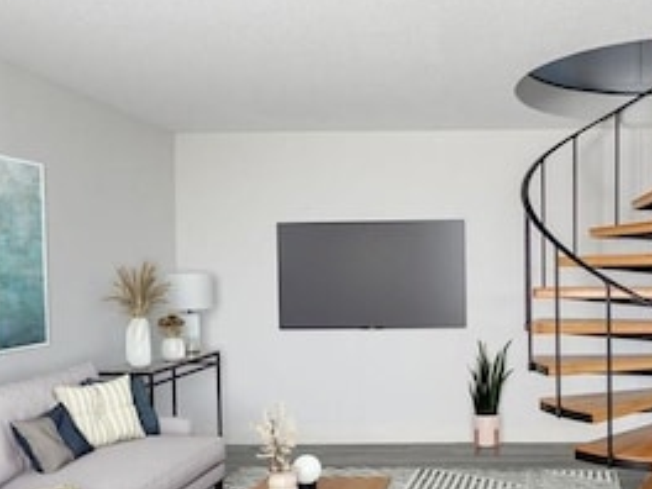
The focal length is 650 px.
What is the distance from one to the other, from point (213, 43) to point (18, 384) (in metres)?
1.95

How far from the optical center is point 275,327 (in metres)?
5.43

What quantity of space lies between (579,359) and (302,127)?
2881 millimetres

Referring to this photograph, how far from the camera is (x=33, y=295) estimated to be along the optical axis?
13.5 ft

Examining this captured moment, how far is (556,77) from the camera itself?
13.8 feet

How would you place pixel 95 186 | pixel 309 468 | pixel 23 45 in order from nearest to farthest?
pixel 309 468 < pixel 23 45 < pixel 95 186

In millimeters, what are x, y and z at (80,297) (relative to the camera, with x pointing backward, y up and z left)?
(-4512, -346, 1441)

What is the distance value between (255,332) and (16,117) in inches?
88.9

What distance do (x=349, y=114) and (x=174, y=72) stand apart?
125 cm

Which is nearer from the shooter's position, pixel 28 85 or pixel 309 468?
pixel 309 468

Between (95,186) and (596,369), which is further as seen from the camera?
(95,186)

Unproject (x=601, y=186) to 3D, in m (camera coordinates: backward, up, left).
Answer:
(-4.75, 0.46, -2.16)

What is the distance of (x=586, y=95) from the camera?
4.38m

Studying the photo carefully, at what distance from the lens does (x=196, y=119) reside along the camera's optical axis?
5.12 metres

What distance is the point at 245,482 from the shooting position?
14.3 ft

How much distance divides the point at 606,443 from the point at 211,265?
357cm

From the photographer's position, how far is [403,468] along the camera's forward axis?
4389mm

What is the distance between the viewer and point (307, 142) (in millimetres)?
5403

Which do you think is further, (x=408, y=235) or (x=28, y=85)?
(x=408, y=235)

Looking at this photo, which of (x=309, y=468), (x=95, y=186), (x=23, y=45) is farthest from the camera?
(x=95, y=186)

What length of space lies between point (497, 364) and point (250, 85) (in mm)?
2601

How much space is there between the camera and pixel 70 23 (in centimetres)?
326

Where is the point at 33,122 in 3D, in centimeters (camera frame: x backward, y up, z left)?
(-420, 67, 156)
